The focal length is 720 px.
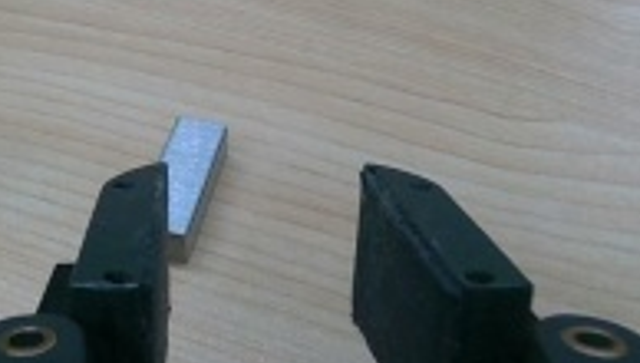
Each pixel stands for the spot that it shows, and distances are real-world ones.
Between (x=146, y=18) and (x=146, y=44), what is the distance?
1.3cm

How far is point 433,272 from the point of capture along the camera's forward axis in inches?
3.11

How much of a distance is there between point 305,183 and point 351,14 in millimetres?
70

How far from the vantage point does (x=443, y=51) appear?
0.703 ft

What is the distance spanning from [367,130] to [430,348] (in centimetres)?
11.4

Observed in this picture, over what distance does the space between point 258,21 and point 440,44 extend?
0.05 metres

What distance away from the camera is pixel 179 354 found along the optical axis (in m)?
0.14

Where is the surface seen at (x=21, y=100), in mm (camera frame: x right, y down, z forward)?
(-81, -22, 185)

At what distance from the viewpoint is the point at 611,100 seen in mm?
206

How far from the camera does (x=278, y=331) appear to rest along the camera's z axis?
0.486 feet

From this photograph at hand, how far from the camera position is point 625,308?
16.2cm

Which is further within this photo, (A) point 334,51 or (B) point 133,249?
(A) point 334,51

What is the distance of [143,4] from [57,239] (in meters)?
0.09

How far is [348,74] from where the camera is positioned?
204 millimetres

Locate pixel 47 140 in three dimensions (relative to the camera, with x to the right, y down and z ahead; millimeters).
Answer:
(-70, -11, 176)

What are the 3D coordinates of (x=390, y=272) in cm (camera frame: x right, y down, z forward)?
(0.8, 1.1, 9.1)

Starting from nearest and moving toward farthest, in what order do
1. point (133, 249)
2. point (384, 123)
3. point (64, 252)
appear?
1. point (133, 249)
2. point (64, 252)
3. point (384, 123)

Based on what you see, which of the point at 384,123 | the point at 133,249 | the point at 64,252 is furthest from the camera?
the point at 384,123

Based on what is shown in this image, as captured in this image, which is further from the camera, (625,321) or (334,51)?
(334,51)

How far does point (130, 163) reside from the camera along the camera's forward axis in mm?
174

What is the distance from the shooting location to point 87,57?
0.20m

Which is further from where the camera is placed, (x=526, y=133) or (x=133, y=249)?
(x=526, y=133)
